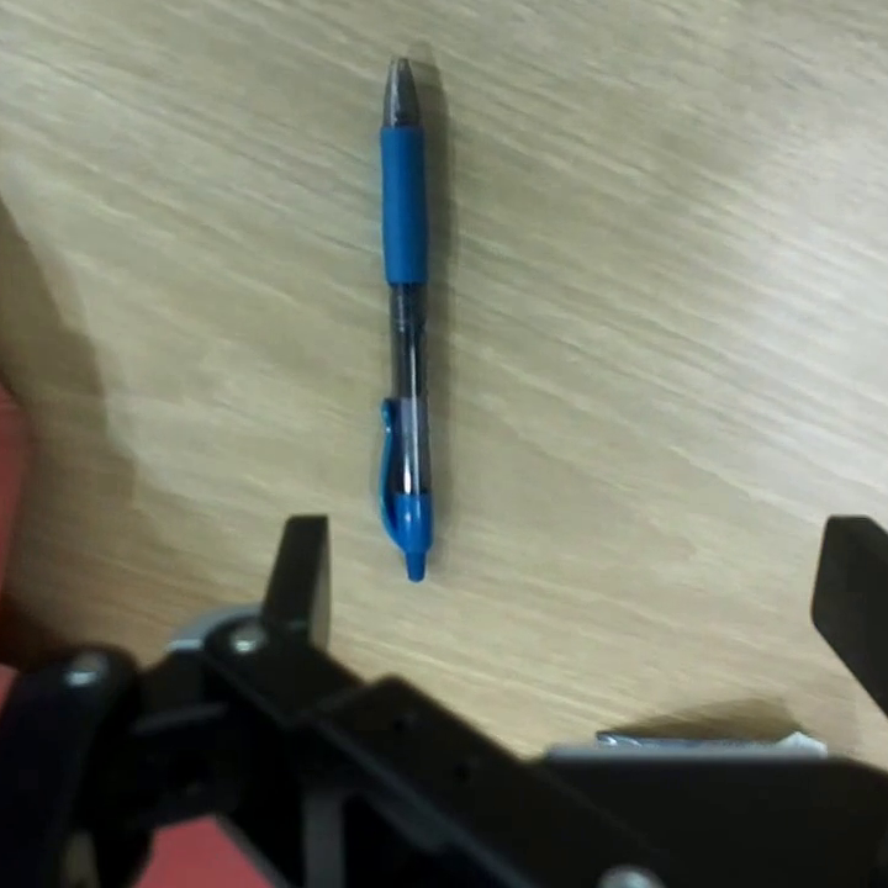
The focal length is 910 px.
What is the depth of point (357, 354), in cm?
25.1
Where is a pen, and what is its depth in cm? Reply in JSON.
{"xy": [407, 433], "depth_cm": 25.0}
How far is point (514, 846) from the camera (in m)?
0.073
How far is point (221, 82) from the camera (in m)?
0.229
